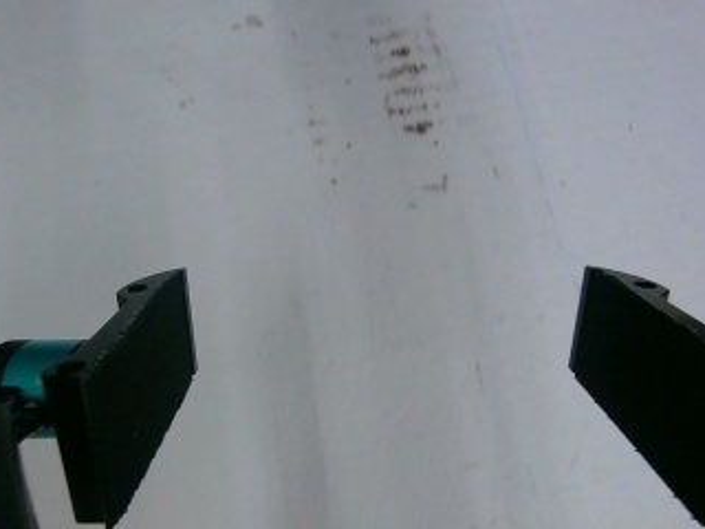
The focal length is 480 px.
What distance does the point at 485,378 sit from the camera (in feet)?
0.764

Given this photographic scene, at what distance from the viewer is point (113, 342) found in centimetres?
6.7

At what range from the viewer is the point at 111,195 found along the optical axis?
0.704 feet

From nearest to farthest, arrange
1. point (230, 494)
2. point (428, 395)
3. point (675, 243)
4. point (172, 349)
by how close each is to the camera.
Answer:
point (172, 349)
point (230, 494)
point (428, 395)
point (675, 243)

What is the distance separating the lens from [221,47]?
0.241 m

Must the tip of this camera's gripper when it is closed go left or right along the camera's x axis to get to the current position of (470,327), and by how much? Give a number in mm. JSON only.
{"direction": "right", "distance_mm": 53}

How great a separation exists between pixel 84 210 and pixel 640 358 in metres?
0.216

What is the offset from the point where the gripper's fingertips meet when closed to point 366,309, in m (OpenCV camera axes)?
(0.003, 0.015, 0.115)

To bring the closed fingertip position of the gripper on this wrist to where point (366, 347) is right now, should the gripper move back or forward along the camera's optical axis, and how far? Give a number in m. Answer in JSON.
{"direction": "forward", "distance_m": 0.111}

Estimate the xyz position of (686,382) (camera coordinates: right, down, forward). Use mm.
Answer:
(49, 17, 72)

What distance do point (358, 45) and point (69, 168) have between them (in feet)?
0.520

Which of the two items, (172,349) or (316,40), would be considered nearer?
(172,349)

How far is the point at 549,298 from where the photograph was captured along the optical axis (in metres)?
0.249

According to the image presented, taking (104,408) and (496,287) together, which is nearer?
(104,408)

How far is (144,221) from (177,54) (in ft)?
0.291

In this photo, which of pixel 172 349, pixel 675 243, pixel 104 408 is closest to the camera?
pixel 104 408

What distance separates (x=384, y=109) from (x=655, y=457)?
21.0 cm

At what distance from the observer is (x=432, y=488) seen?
216 mm

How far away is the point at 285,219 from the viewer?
0.229 metres

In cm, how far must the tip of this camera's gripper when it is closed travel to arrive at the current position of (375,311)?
11.7

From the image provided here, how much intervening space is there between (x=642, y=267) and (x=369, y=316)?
0.510 feet

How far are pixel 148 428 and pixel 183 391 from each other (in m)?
0.017

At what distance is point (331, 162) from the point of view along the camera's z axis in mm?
240

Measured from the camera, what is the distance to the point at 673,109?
0.963ft

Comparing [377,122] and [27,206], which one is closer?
[27,206]

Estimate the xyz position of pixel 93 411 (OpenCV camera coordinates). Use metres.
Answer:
(-0.034, 0.019, 0.061)

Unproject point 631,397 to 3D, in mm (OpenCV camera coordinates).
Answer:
(49, 23, 85)
